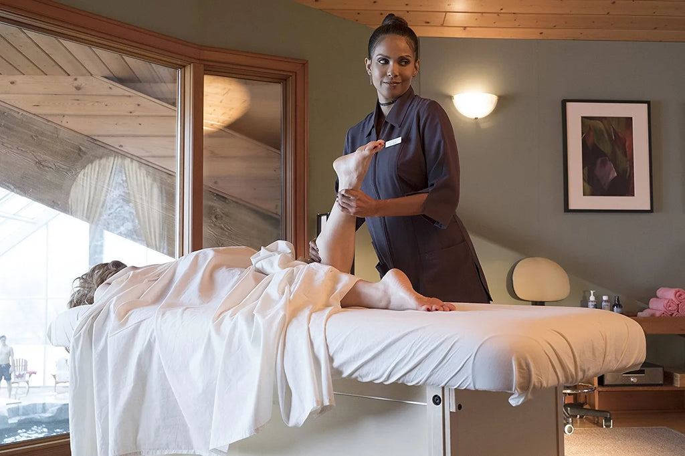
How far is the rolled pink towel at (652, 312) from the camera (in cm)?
399.4
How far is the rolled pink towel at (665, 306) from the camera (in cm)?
396.7
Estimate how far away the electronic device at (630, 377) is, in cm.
392.0
